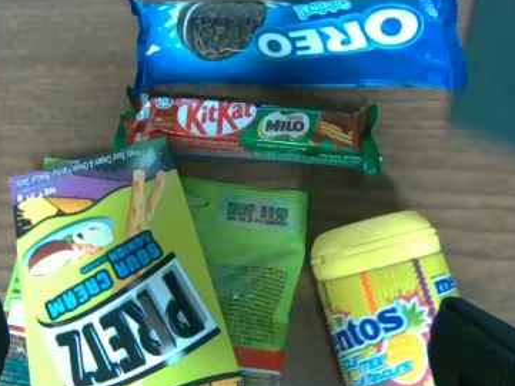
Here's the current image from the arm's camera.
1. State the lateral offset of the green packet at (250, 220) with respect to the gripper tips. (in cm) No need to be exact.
Right: 2 centimeters.
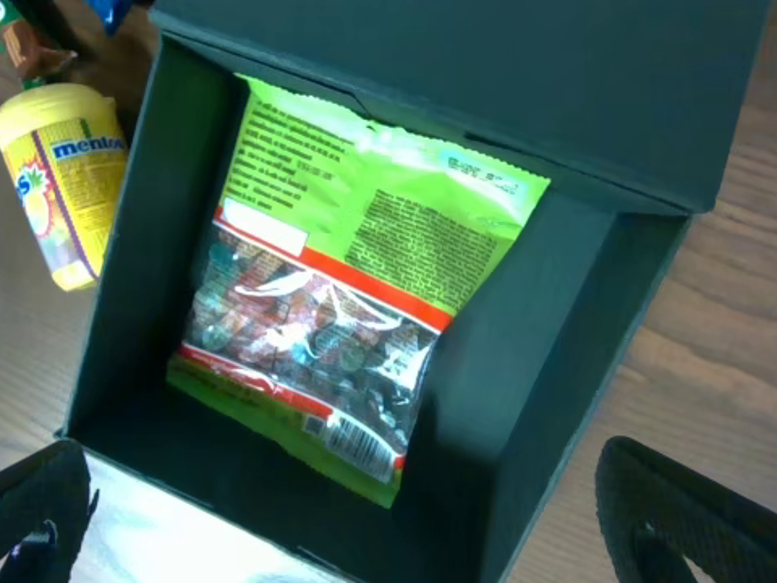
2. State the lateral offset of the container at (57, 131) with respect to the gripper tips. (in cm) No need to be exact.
Left: 13 centimeters.
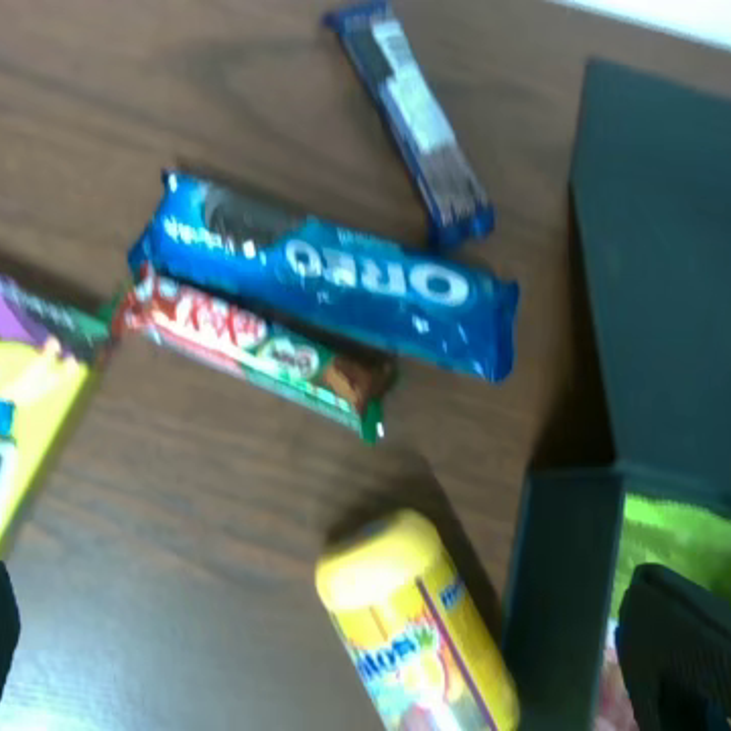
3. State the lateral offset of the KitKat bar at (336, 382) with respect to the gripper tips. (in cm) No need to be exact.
Right: 1 centimeter.
